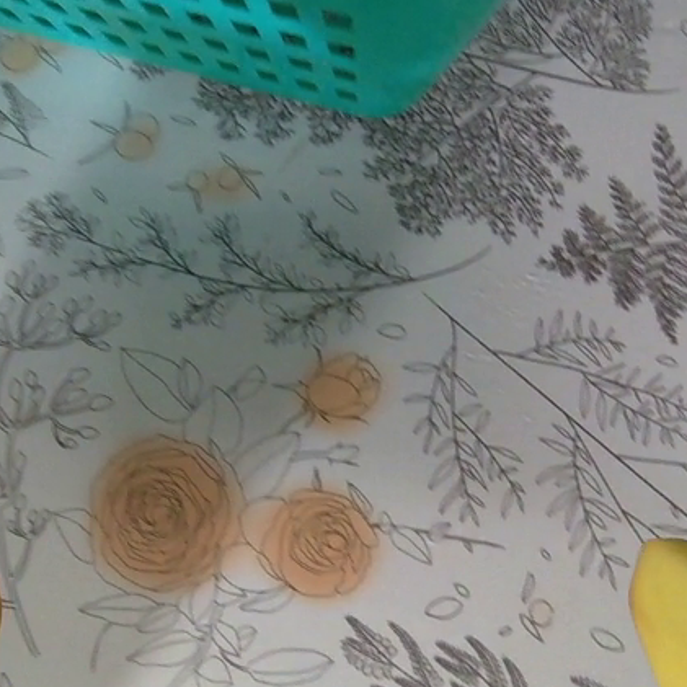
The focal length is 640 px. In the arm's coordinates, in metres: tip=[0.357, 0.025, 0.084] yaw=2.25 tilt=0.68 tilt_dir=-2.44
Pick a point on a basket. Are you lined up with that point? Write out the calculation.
Basket: pixel (263, 12)
Where the gripper would land, going straight down: (318, 545)
Offset right in the picture ~ -0.008 m
Offset up in the picture ~ 0.107 m
Picture right, in the arm's axes = (cos(yaw), sin(yaw)) = (cos(2.25), sin(2.25)) = (-0.628, 0.778)
Picture up, in the arm's axes = (-sin(yaw), cos(yaw)) = (-0.778, -0.628)
Move = offset right * picture right + offset up * picture up = -0.008 * (-0.628, 0.778) + 0.107 * (-0.778, -0.628) = (-0.078, -0.073) m
Target = tip + move = (0.357, 0.025) + (-0.078, -0.073) = (0.279, -0.048) m
Length of the move = sqrt((-0.078)**2 + (-0.073)**2) = 0.107 m
Lined up (within 0.02 m)? 0.107 >= 0.02, so no
